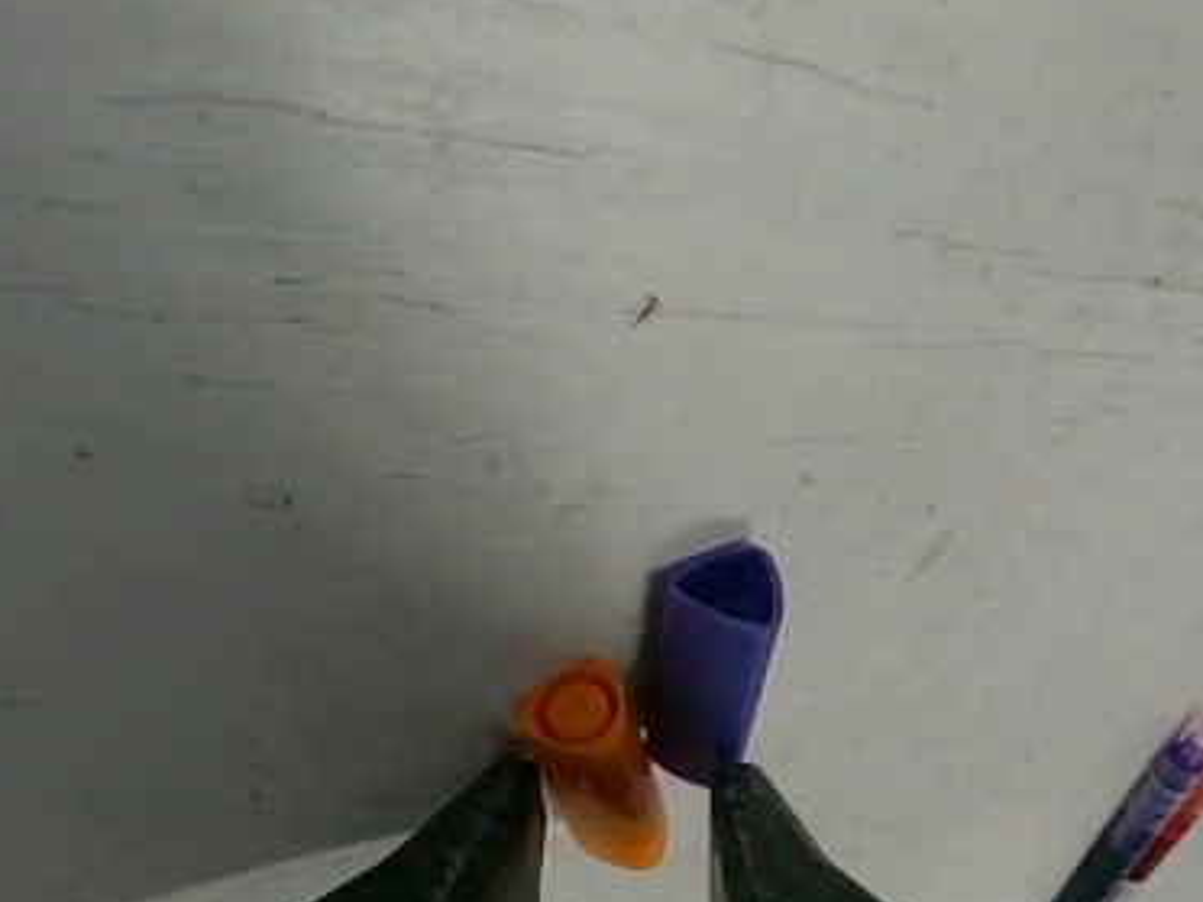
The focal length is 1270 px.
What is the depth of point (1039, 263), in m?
0.134
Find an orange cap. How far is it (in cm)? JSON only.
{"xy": [577, 722], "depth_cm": 13.9}
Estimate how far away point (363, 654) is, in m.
0.121
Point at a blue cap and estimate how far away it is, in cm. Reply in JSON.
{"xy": [722, 599], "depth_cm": 14.0}
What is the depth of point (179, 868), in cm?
12.9
